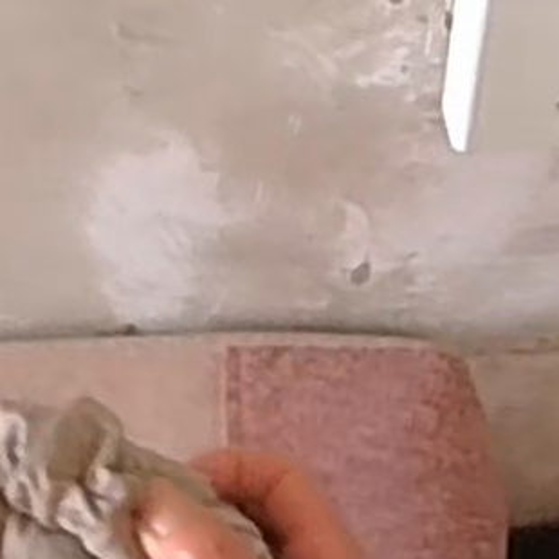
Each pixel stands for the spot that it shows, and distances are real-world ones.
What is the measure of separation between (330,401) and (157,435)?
73 millimetres

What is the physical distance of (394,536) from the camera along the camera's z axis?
531 millimetres

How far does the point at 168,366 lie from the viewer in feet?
1.88

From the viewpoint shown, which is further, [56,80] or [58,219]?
[58,219]

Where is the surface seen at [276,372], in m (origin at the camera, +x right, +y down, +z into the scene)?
(-0.001, 0.039, 0.571)

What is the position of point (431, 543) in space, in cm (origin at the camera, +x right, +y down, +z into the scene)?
(6.0, 10.4, 53.6)

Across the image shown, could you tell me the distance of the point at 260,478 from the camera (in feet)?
1.43

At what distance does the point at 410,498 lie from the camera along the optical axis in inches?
21.17

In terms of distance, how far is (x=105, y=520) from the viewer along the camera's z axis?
0.39m

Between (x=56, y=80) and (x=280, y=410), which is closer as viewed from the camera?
(x=56, y=80)

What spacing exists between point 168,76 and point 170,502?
5.94 inches

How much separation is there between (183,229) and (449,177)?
108mm

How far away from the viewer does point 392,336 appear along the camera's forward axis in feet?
1.96

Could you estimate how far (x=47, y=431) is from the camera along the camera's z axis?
396 mm

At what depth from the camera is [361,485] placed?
541mm

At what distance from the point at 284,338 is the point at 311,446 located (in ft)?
0.20

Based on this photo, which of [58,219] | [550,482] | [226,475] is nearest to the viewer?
[226,475]

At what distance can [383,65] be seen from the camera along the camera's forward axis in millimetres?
469

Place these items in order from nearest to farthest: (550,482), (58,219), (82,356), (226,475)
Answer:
(226,475) → (58,219) → (82,356) → (550,482)

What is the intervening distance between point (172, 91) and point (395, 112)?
82 mm

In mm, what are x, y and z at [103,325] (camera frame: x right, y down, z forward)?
(-76, 20, 594)

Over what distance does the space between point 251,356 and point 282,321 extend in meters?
0.03

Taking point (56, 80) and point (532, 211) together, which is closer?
point (56, 80)
